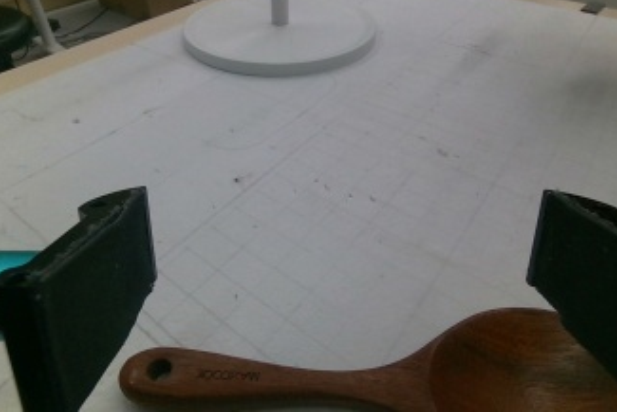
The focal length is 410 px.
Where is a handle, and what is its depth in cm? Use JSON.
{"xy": [173, 378], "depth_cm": 16.5}
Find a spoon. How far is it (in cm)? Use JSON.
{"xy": [505, 363], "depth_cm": 17.6}
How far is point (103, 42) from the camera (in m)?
0.441
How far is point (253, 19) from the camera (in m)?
0.462
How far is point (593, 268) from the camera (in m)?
0.077
